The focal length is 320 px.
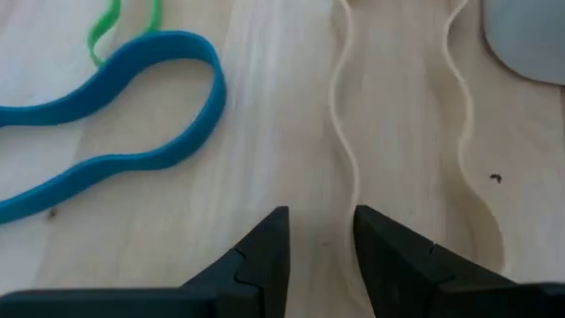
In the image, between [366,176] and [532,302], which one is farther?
[366,176]

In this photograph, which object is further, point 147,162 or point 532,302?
point 147,162

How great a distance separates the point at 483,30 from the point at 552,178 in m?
0.064

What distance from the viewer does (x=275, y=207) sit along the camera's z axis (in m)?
0.111

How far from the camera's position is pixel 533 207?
0.360 ft

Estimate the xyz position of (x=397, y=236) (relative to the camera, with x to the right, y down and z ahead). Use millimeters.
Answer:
(29, 19, 79)

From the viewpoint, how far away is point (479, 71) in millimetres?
124

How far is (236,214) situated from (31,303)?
2.98 inches

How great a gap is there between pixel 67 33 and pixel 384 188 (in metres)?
0.139

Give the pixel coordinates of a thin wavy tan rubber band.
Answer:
[334,102]

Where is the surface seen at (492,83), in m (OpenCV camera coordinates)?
(0.083, -0.030, 0.122)

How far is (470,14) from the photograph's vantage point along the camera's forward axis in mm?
130

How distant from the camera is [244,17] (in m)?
0.132

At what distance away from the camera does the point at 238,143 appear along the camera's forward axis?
0.382 feet

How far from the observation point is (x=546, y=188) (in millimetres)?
112

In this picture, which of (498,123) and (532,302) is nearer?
(532,302)

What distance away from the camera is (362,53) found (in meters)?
0.126

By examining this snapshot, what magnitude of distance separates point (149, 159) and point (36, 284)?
0.054 metres
